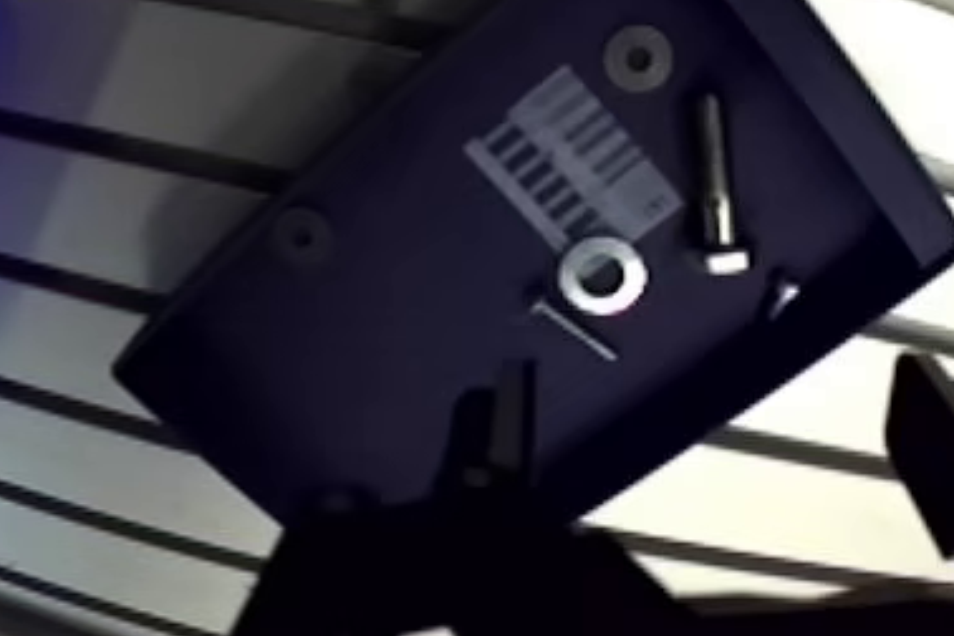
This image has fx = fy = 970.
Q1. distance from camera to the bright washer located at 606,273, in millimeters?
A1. 269 mm

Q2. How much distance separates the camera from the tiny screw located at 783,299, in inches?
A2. 10.5 in

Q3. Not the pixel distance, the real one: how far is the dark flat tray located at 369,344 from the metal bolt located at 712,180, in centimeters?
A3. 11.1 cm

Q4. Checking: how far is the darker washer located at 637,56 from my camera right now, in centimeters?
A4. 24.2 cm

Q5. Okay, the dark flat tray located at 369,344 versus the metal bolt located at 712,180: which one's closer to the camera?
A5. the metal bolt

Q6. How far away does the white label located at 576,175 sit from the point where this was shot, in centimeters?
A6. 25.6 cm

